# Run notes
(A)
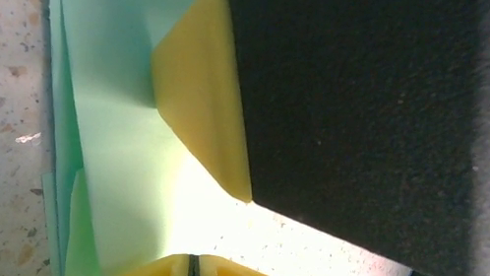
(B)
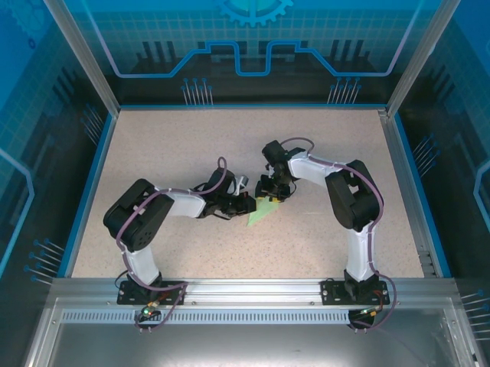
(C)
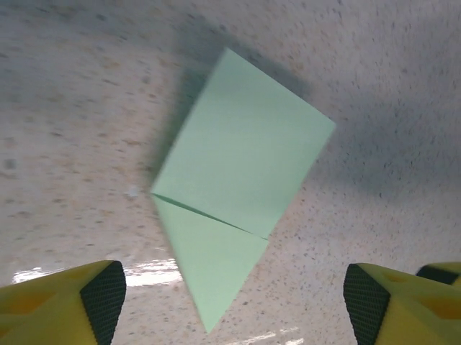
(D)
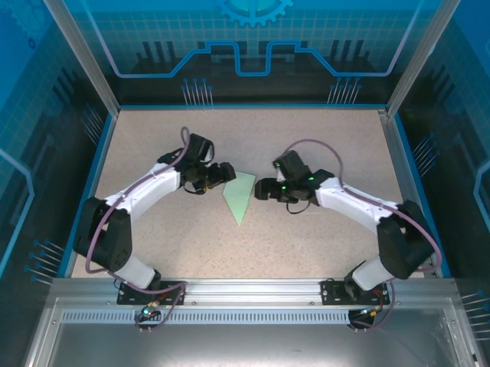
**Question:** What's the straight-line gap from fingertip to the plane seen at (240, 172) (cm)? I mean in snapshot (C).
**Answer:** 9.4

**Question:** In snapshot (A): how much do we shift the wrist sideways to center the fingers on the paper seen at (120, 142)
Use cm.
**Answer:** left 1.9

